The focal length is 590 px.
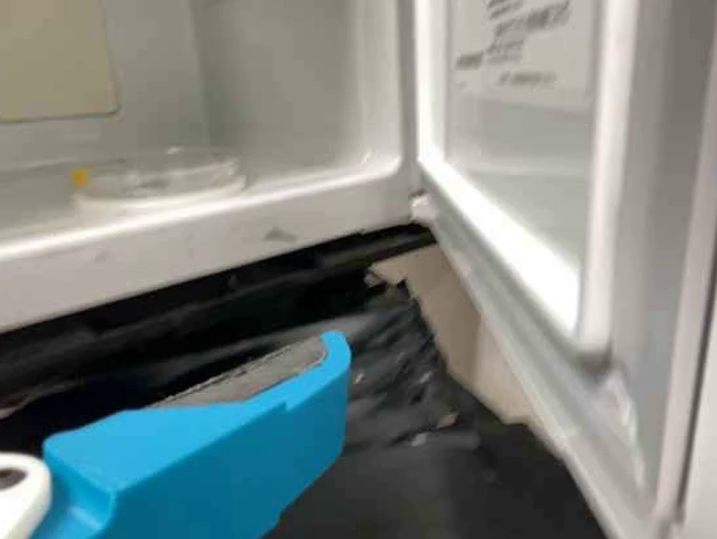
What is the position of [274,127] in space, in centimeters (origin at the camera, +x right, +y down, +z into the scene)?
(-6.7, -11.4, 46.7)

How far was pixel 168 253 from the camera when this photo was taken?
28.1cm

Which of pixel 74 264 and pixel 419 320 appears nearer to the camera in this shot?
pixel 74 264

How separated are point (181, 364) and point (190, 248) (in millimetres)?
61

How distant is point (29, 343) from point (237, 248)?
0.11m

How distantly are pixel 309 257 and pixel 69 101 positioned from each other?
0.902ft

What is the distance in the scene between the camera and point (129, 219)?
0.27 metres

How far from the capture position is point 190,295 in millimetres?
302

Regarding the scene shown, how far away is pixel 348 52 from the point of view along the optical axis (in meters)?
0.39

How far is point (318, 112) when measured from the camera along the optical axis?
424 millimetres

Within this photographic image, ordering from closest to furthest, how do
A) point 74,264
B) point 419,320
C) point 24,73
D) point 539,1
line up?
point 539,1 → point 74,264 → point 419,320 → point 24,73

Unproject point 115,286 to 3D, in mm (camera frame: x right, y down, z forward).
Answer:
(-111, 8, 265)

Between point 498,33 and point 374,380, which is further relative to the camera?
point 374,380

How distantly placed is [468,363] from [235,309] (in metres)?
0.23

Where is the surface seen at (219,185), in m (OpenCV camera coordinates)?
(-0.075, -0.045, 0.314)

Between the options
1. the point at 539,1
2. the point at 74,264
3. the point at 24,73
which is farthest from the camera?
the point at 24,73

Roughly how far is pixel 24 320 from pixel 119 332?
0.04 meters

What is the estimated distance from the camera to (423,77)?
1.099 feet

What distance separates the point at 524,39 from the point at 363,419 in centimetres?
17.7

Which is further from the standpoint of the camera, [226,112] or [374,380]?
[226,112]

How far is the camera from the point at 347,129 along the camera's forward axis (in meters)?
0.41

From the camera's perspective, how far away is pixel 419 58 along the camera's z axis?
1.091ft

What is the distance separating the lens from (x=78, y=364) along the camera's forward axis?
0.893 ft
